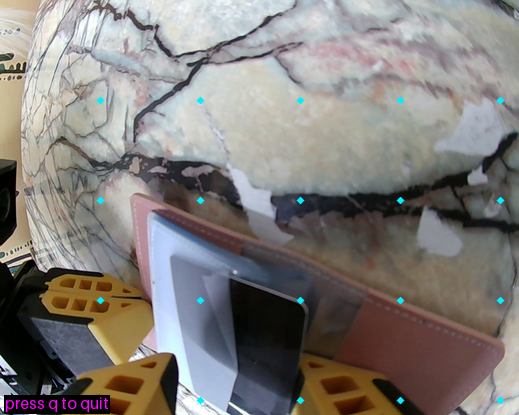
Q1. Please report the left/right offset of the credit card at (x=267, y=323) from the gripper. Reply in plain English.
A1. 8 millimeters right, approximately.

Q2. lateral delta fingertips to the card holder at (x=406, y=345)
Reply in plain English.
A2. 48 millimeters right or so.

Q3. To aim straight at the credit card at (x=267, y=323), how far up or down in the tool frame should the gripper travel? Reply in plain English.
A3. It's 18 millimeters up.

